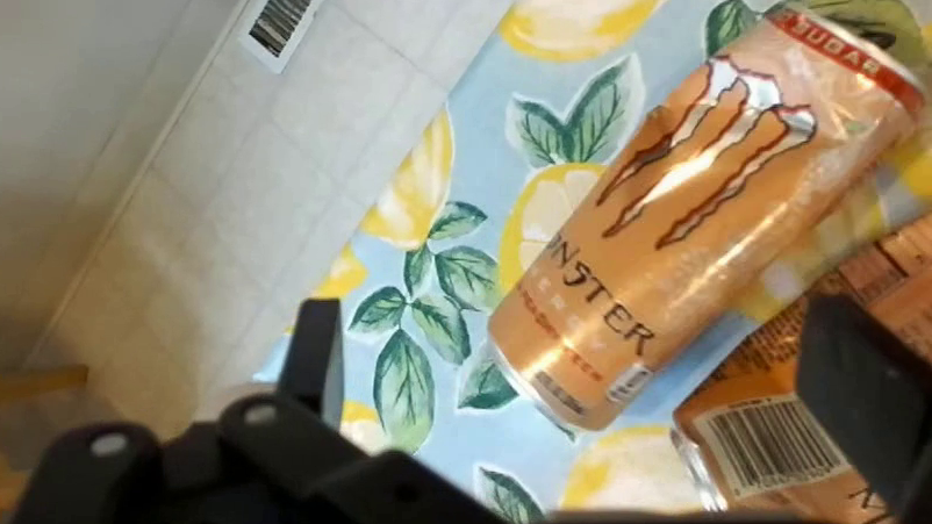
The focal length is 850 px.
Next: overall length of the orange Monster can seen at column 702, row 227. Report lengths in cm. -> 14.6
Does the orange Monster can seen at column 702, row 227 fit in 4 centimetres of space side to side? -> Nope.
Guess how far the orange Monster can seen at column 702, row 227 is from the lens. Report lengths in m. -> 0.255
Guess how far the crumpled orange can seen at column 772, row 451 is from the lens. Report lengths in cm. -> 24.8
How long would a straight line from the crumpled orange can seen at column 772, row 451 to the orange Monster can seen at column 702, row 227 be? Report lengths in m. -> 0.068
